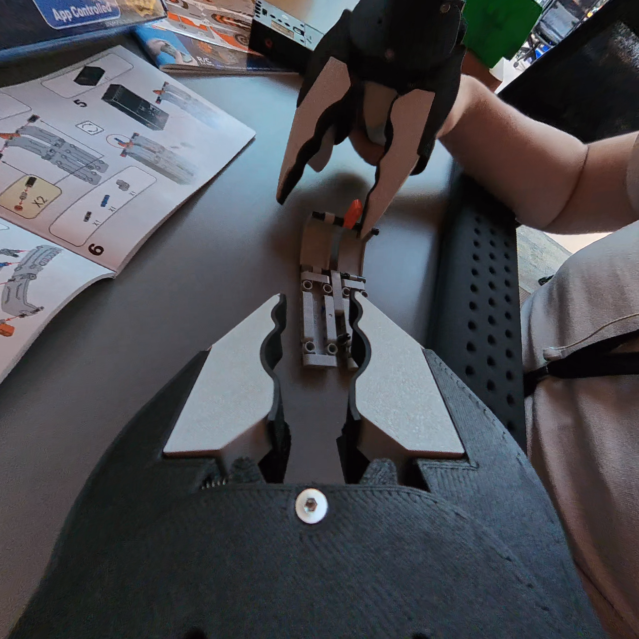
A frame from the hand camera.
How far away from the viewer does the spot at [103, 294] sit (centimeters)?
It's 14.9 cm away.

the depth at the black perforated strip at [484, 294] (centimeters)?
It's 25.0 cm away.

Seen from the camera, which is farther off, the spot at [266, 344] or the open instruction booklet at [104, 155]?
I think the open instruction booklet at [104, 155].

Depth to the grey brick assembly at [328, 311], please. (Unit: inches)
The depth is 7.6 in.

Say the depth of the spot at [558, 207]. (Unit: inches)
It's about 12.7 in away.

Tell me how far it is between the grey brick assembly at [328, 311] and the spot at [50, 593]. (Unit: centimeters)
Around 16.5 cm.

